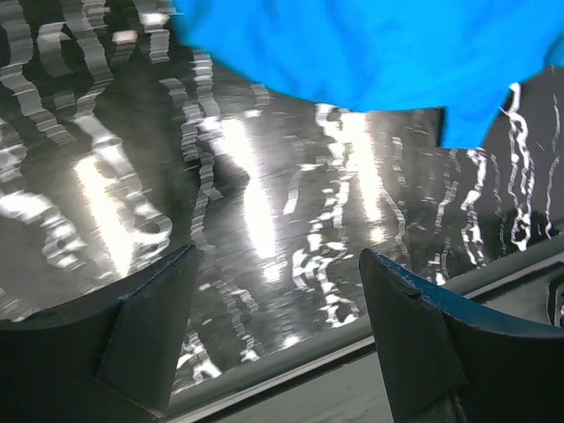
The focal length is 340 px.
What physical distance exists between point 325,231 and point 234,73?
0.14 m

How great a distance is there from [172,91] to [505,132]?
0.29 m

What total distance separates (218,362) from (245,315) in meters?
0.05

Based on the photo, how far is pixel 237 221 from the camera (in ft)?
0.84

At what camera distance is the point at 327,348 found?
0.31 metres

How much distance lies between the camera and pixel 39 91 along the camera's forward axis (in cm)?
20.1

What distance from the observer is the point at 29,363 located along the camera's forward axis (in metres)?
0.05

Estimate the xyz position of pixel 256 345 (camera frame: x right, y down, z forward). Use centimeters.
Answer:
(-2.2, 11.0, 28.7)

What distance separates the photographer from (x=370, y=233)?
11.61 inches

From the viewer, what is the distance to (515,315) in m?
0.38

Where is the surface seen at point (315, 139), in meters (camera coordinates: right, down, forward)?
(0.024, -0.057, 0.259)

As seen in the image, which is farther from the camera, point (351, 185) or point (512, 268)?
point (512, 268)

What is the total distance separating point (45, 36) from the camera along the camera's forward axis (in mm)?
195

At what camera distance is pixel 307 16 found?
214 millimetres

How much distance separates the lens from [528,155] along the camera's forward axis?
32.9 cm

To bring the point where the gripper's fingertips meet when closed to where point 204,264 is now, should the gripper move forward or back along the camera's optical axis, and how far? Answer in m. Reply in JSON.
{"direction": "forward", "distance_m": 0.107}

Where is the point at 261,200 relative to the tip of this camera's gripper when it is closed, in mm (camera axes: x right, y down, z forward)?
(-15, -30, 109)

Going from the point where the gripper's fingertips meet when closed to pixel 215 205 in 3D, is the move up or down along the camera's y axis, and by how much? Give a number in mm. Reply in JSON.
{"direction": "up", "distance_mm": 26}

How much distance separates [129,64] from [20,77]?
6.0 centimetres

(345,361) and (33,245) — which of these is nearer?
(33,245)

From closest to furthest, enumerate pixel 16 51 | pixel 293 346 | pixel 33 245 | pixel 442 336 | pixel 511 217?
pixel 442 336
pixel 16 51
pixel 33 245
pixel 293 346
pixel 511 217

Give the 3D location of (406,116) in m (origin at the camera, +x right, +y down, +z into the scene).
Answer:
(0.101, -0.080, 0.279)

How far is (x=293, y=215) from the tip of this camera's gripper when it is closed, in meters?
0.12

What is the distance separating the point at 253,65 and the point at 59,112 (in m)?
0.12

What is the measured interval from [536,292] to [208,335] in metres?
0.36

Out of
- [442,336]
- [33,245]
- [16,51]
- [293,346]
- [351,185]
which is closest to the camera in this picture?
[442,336]
